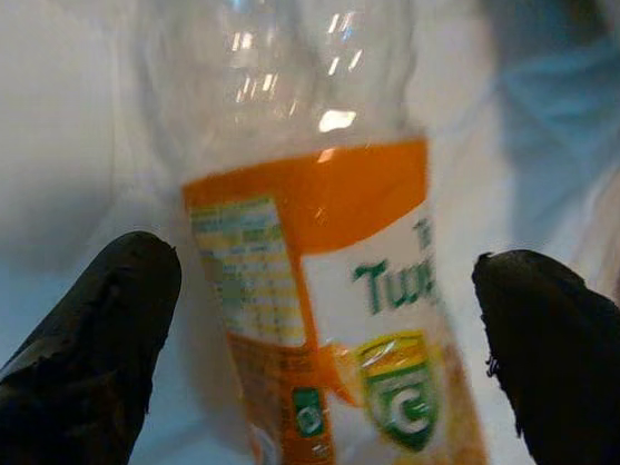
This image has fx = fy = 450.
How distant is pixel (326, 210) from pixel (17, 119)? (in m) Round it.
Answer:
Roughly 0.07 m.
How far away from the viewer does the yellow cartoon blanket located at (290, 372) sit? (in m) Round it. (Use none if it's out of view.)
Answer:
none
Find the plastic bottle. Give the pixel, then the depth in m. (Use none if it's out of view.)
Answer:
(316, 273), 0.09 m
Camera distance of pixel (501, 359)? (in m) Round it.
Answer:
About 0.09 m from the camera.
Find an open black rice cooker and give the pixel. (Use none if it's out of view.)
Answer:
none
